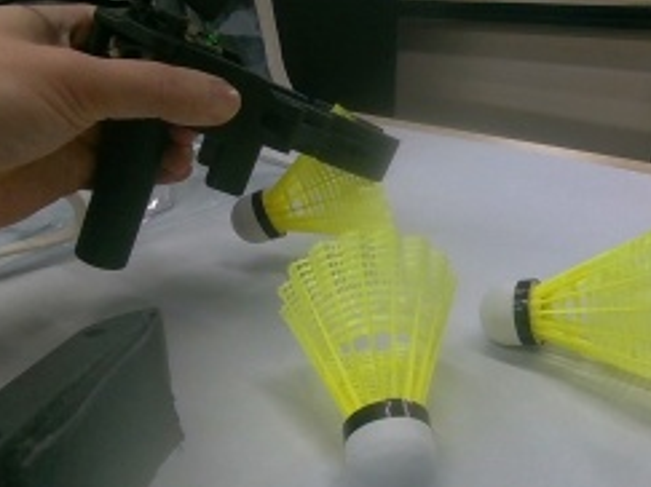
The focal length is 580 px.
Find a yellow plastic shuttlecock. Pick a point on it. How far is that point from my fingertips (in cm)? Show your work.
Where the fingertips would meet: pixel (434, 324), depth ≈ 11.2 cm
Yellow plastic shuttlecock: pixel (365, 293), depth ≈ 18.9 cm
Forward = object depth - fingertip depth = 18.9 - 11.2 = 7.7 cm
Right of the fingertips ≈ -1.6 cm
Down from the fingertips ≈ -0.6 cm
Total distance = √(forward² + right² + down²) = √(7.7² + (-1.6)² + (-0.6)²) = 7.9 cm
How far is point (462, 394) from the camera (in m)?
0.214
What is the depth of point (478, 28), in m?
1.504
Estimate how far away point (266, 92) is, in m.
0.232
